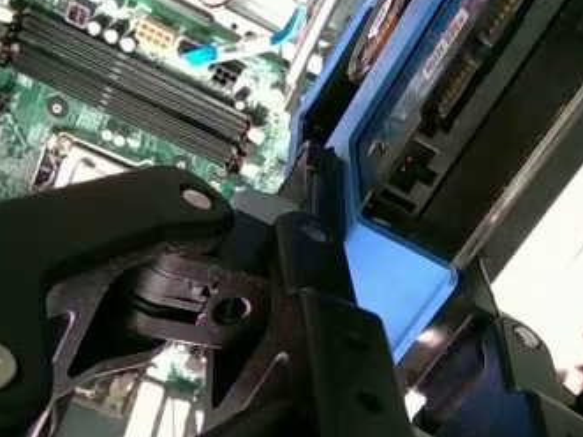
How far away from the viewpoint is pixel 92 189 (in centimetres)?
9.9

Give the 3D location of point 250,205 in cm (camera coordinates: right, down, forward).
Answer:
(-0.7, -0.2, 12.5)

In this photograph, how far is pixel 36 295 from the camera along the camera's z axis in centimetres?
7.7

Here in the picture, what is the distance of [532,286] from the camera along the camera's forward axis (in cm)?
47.4

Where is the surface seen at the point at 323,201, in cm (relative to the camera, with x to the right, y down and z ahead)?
(0.6, -0.3, 13.9)

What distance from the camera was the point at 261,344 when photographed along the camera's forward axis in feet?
0.34

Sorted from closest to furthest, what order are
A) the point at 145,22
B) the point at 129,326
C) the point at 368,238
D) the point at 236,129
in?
the point at 129,326 < the point at 368,238 < the point at 145,22 < the point at 236,129

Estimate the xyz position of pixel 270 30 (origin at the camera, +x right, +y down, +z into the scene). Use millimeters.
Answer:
(-11, -104, 397)

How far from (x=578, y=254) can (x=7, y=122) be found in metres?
0.37

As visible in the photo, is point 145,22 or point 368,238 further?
point 145,22

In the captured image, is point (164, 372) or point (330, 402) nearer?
point (330, 402)

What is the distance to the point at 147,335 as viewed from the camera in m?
0.11

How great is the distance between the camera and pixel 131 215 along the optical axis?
0.10 metres

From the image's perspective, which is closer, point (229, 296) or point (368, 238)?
point (229, 296)

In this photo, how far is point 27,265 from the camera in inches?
3.17

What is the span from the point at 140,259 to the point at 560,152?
0.19 metres

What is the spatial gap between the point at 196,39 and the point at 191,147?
6.1 centimetres

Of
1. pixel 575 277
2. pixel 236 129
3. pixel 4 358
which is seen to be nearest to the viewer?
pixel 4 358

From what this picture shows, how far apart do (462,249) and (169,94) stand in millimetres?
291

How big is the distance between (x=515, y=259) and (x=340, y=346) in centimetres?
40.8

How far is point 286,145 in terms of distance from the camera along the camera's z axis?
16.44 inches

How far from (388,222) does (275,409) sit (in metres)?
0.06

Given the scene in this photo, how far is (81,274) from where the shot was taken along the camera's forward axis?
85mm
